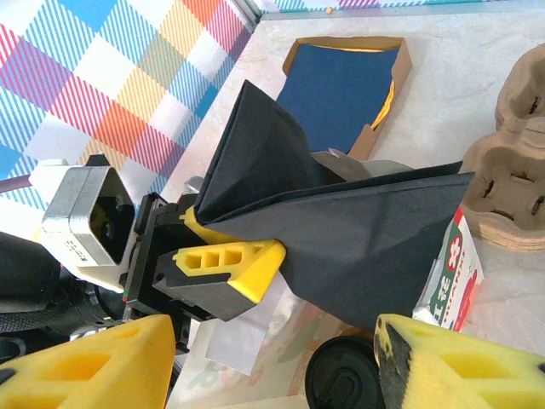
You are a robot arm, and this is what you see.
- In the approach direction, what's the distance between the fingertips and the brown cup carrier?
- The brown cup carrier is 24.9 centimetres ahead.
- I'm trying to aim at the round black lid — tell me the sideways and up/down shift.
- Shift it 6.3 centimetres right and 19.7 centimetres down.
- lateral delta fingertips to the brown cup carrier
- That's 24.5 centimetres right.
